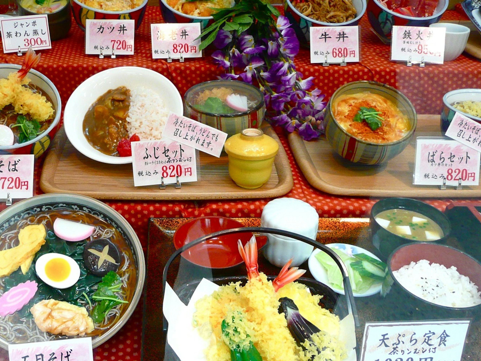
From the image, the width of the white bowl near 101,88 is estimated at 191 mm.
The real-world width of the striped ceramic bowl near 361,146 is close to 142 mm.
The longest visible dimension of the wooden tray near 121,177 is 396 mm.
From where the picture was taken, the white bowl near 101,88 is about 905 mm away.
